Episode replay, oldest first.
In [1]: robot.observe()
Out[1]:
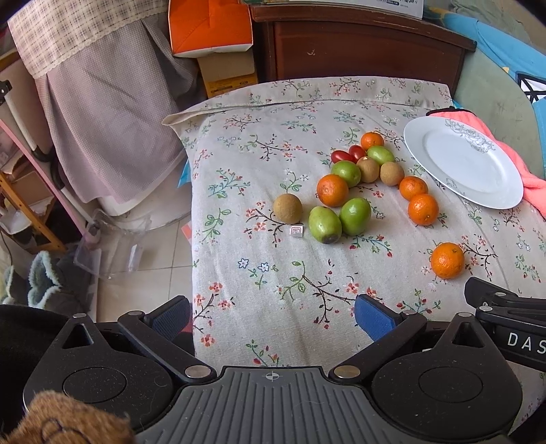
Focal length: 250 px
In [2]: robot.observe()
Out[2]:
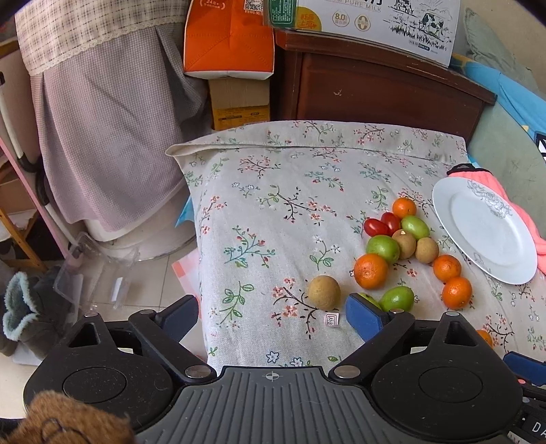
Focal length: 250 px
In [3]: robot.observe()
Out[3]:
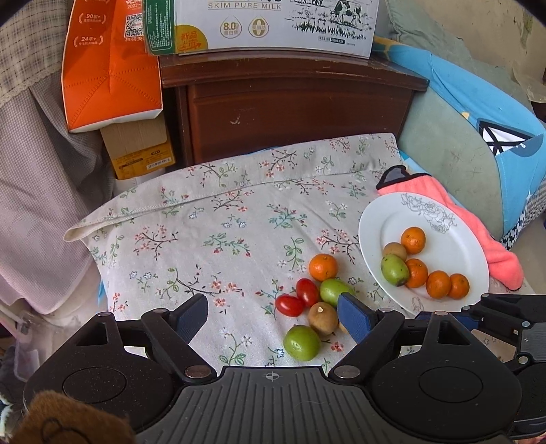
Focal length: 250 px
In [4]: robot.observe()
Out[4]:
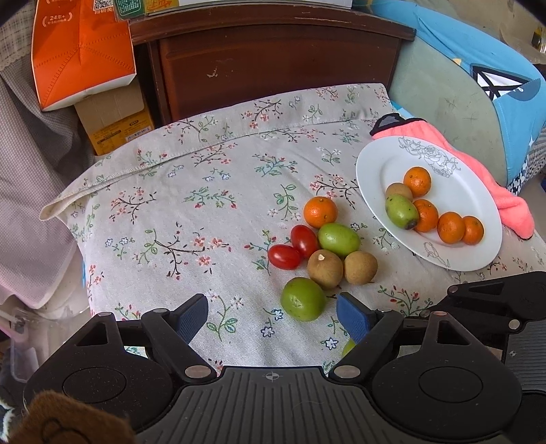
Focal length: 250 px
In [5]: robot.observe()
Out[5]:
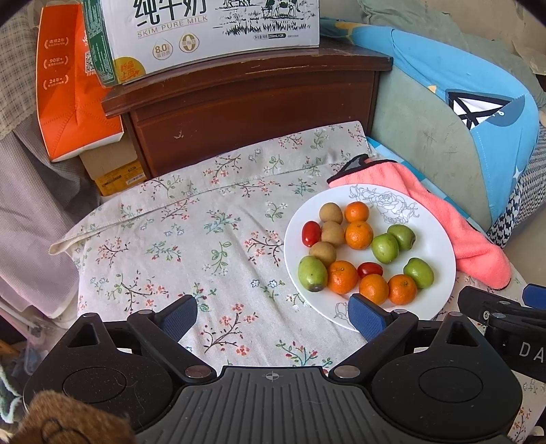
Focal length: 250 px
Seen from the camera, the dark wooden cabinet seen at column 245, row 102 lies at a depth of 35.3 cm.
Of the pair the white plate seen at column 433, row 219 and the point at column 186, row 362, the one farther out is the white plate seen at column 433, row 219.
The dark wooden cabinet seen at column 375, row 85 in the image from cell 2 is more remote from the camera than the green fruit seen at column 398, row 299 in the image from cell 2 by 18.2 cm.
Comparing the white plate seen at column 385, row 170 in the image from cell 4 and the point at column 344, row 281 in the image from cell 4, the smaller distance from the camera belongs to the point at column 344, row 281 in the image from cell 4.
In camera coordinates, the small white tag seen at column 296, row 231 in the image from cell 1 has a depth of 23.5 cm.
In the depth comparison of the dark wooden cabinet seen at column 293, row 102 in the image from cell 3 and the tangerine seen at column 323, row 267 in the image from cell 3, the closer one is the tangerine.
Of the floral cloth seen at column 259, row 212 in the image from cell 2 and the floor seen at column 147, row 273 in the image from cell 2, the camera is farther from the floor.
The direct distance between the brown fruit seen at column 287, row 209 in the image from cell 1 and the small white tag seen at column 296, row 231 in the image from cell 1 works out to 2.3 cm.
